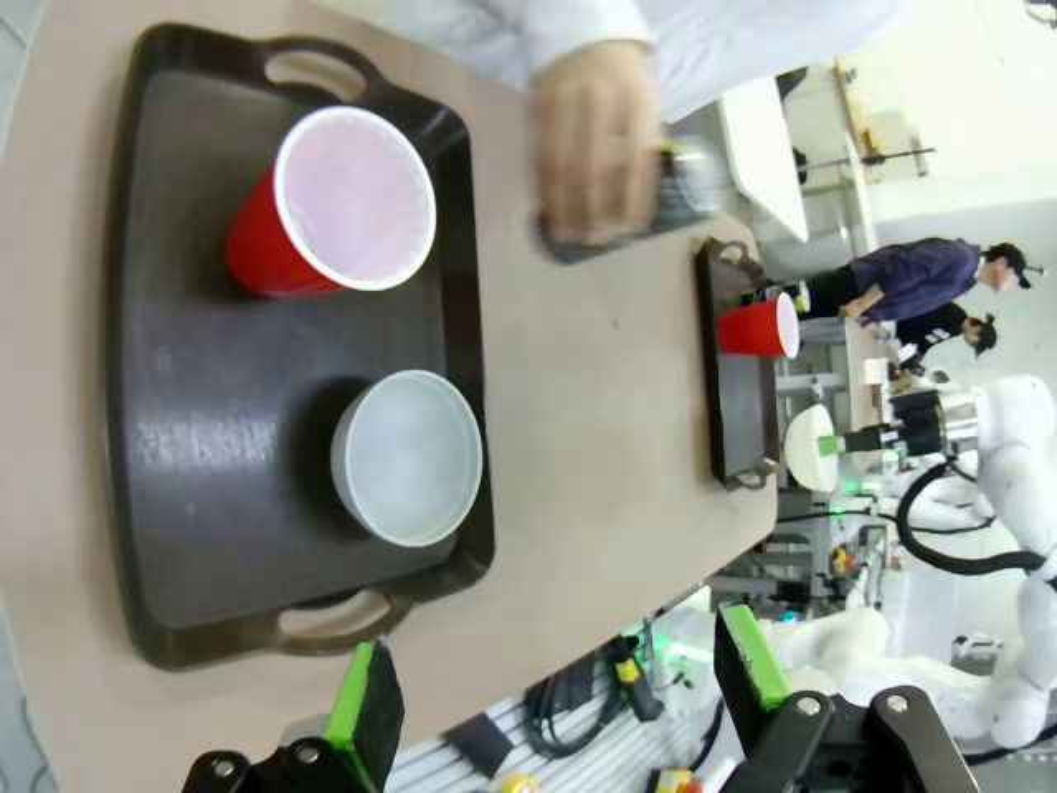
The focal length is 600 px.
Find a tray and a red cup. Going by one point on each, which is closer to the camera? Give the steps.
Tray: pixel (228, 384), depth ≈ 34.6 cm
Red cup: pixel (762, 329), depth ≈ 88.0 cm
Comparison: 34.6 < 88.0
Closer: tray
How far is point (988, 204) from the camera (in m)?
3.363
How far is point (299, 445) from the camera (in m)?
0.386
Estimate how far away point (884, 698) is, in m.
0.084
